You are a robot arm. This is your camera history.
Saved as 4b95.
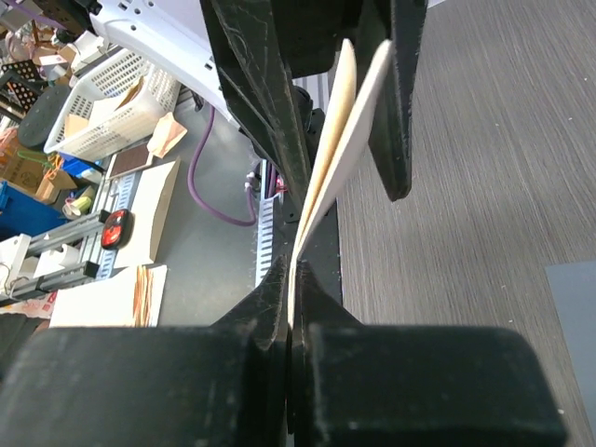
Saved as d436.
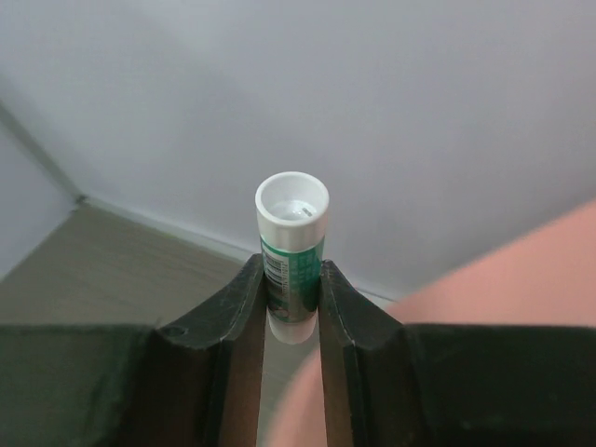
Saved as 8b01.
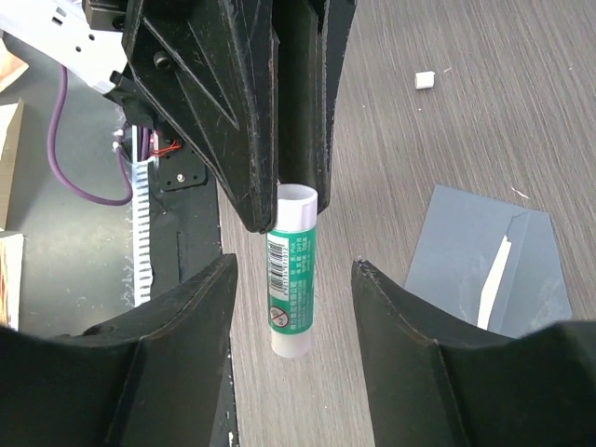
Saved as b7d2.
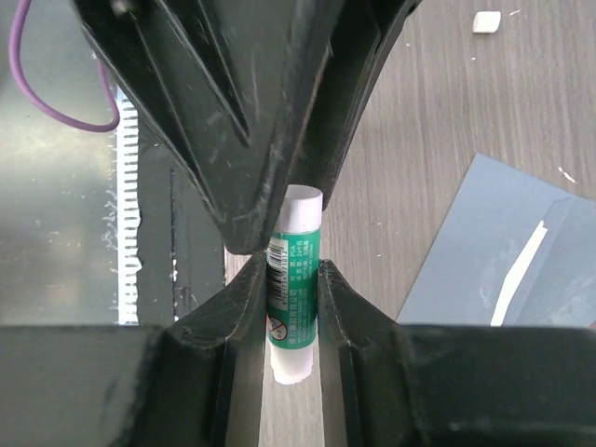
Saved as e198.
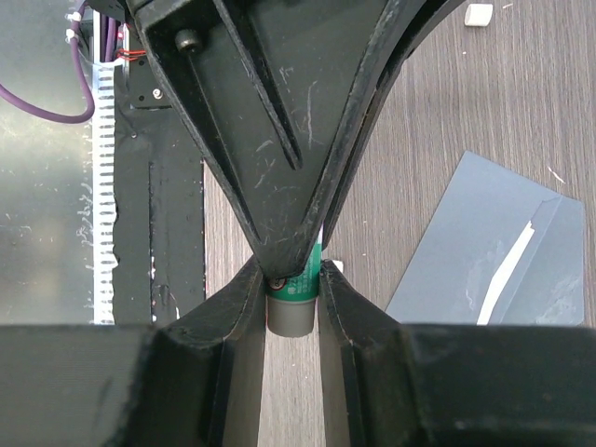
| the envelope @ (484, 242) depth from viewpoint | 37.5cm. |
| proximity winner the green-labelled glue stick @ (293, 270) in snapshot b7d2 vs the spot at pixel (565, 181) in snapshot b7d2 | The green-labelled glue stick @ (293, 270) in snapshot b7d2. |
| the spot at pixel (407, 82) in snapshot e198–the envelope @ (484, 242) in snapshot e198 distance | 18.7cm. |
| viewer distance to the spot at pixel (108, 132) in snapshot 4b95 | 80.8cm. |
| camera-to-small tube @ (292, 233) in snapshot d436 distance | 9.8cm. |
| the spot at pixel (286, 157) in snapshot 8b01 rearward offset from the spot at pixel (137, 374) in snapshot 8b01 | 6.9cm. |
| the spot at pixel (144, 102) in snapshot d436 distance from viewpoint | 50.8cm. |
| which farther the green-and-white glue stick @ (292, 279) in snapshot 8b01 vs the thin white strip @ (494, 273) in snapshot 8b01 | The thin white strip. |
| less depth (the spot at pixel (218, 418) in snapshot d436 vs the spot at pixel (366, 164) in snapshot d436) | The spot at pixel (218, 418) in snapshot d436. |
